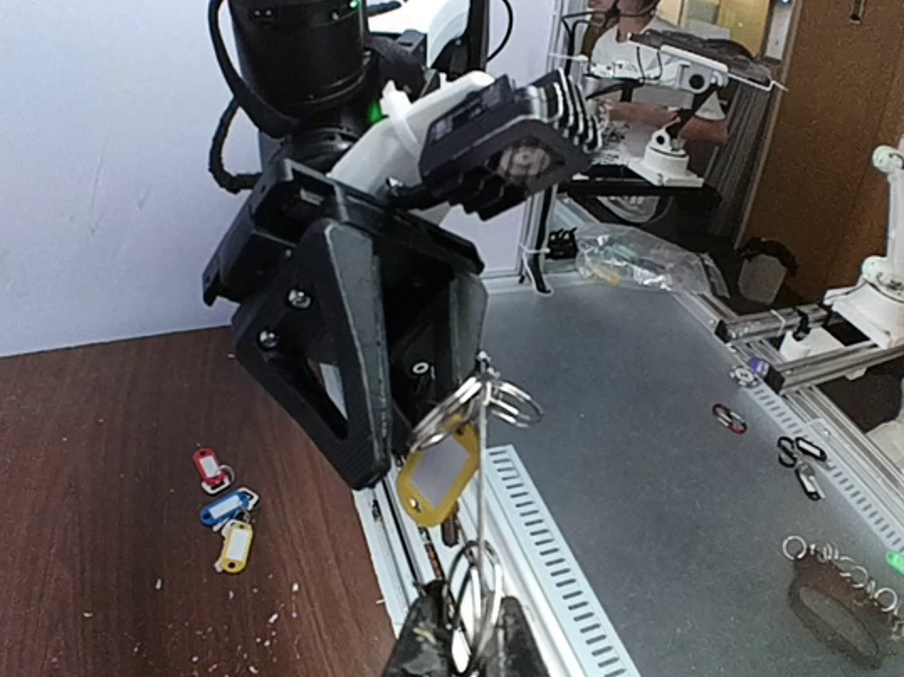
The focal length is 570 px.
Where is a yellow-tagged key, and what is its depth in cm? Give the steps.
Location: (436, 474)
Opposite edges: (411, 516), (465, 426)
Size in the image = sqrt((465 - 411)^2 + (516 - 426)^2) = 105 px
Actual size ≈ 3.2 cm
Distance = focal length * actual size / size in the image = 570 * 3.2 / 105 = 17.4 cm
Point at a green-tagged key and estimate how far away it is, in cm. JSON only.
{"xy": [894, 558], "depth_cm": 43.8}
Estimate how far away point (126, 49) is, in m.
0.507
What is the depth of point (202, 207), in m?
0.641
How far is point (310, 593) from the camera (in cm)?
40.3
